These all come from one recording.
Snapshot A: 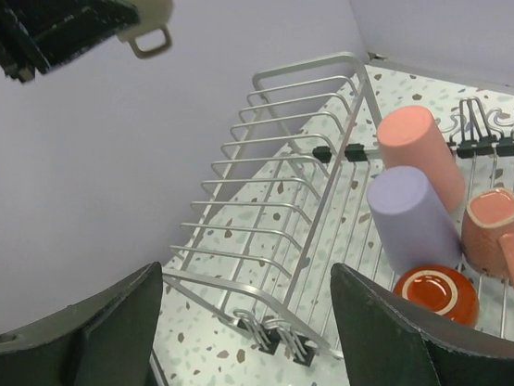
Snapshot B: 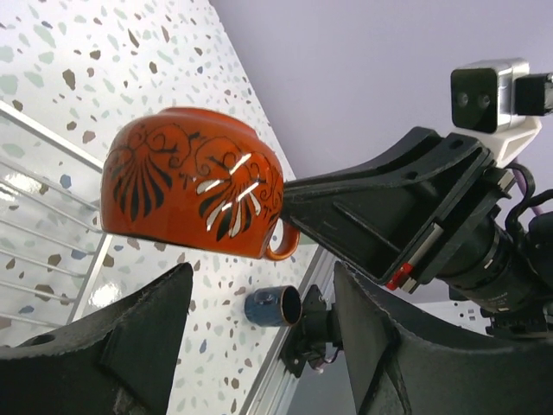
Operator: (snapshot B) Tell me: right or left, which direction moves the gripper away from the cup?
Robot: right
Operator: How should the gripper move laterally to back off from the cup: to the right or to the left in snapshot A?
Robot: left
